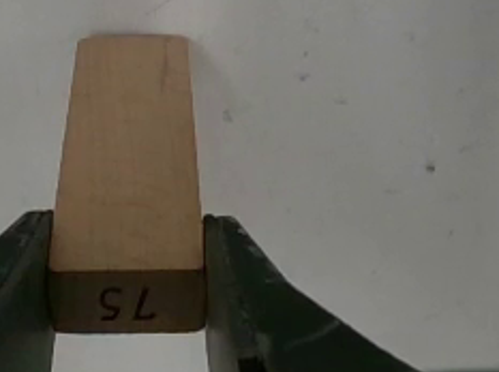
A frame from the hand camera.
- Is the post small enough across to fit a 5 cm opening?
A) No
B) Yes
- B)
